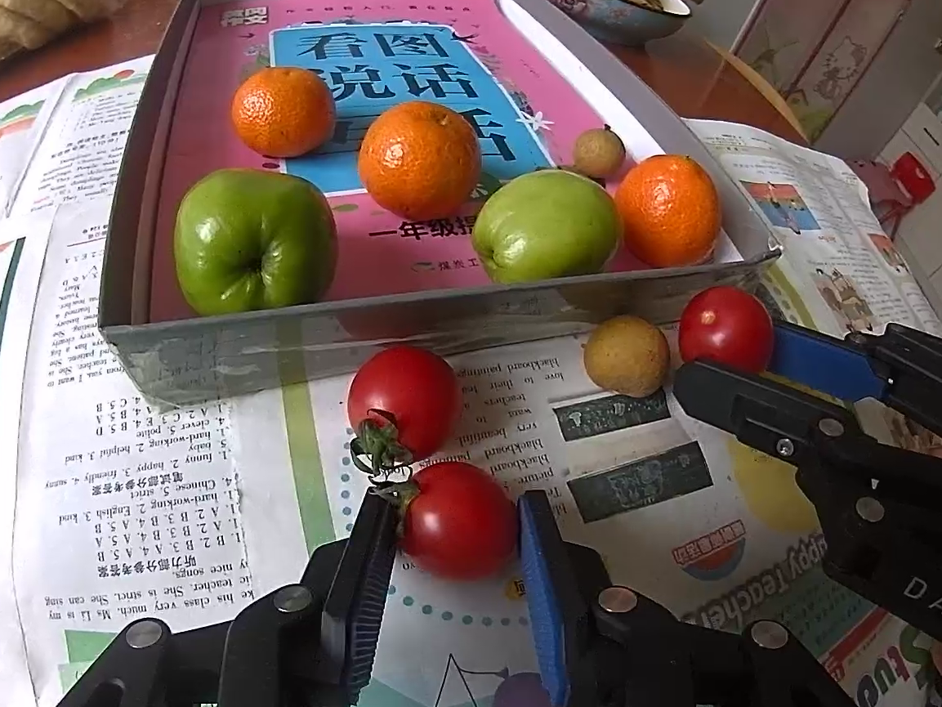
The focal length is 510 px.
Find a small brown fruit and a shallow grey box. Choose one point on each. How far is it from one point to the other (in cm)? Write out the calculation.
Small brown fruit: at (627, 358), depth ≈ 14.2 cm
Shallow grey box: at (201, 358), depth ≈ 11.1 cm
Gap in the image plane ≈ 11.2 cm
Depth gap = 14.2 - 11.1 = 3.1 cm
Total distance = √(gap in the image plane² + depth gap²) = √(11.2² + 3.1²) = 11.6 cm
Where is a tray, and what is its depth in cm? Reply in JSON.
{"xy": [464, 38], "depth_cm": 26.4}
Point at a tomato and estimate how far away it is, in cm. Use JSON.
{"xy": [723, 321], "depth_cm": 12.9}
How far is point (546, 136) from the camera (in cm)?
21.7
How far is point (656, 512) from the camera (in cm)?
14.3
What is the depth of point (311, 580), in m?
0.086
